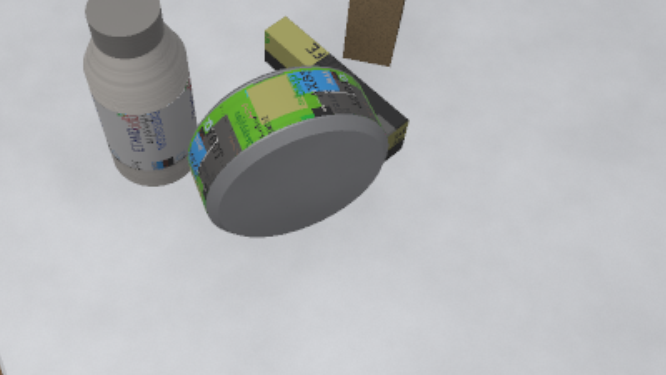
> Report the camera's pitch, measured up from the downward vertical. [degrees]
32 degrees.
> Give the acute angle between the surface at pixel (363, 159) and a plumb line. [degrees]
0 degrees.
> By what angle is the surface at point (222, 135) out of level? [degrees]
43 degrees.
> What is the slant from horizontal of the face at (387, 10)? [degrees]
90 degrees.
